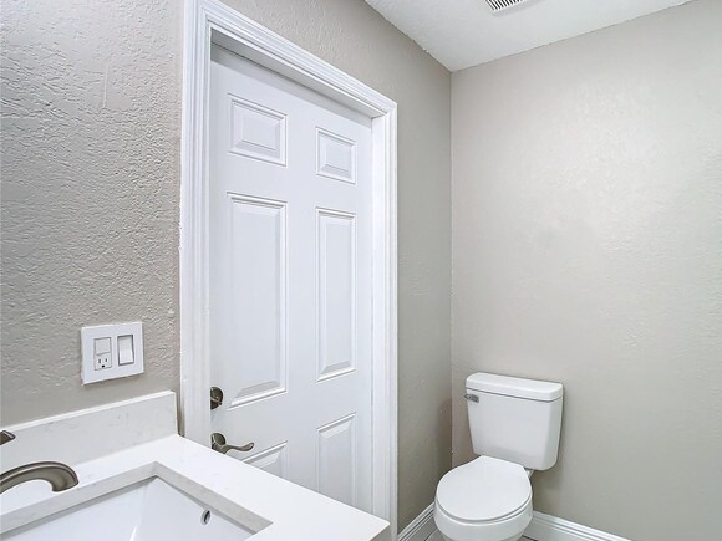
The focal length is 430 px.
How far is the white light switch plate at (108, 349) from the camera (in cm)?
92.8
